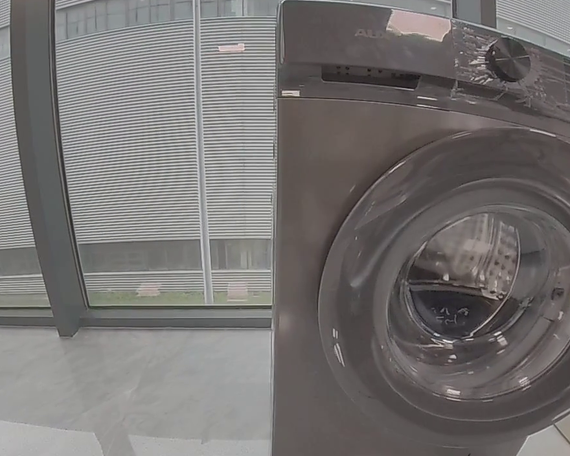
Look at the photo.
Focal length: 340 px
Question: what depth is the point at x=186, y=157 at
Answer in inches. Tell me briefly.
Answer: Maybe 45.1 inches.

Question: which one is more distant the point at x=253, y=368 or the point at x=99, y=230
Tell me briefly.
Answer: That's the point at x=99, y=230.

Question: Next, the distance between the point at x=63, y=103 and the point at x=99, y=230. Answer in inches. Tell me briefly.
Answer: Roughly 19.4 inches in a straight line.

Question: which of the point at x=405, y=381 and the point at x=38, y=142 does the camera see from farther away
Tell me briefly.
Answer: That's the point at x=38, y=142.

